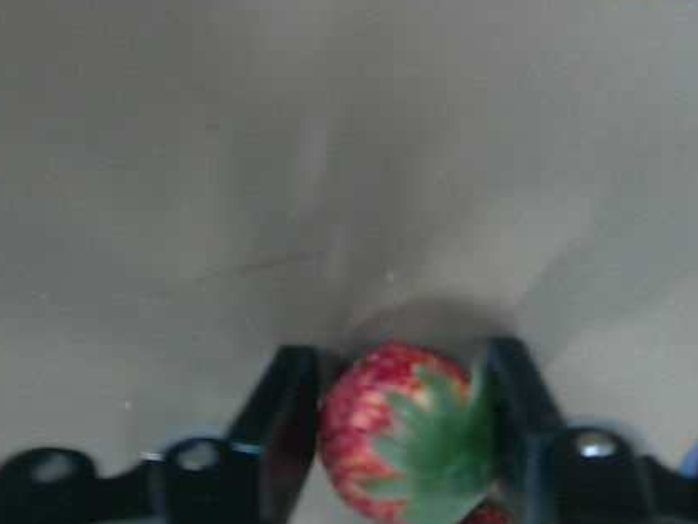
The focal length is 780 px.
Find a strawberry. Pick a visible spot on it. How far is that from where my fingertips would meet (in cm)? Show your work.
Where the fingertips would meet: at (395, 385), depth ~ 15.9 cm
Strawberry: at (405, 427), depth ~ 13.1 cm
Forward = object depth - fingertip depth = 13.1 - 15.9 = -2.8 cm
Right of the fingertips ~ 0.0 cm
Down from the fingertips ~ 0.0 cm
Total distance = sqrt(forward**2 + right**2 + down**2) = sqrt((-2.8)**2 + 0.0**2 + 0.0**2) = 2.8 cm
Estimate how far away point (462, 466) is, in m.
0.132
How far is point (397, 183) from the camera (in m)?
0.121
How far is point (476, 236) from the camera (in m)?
0.130
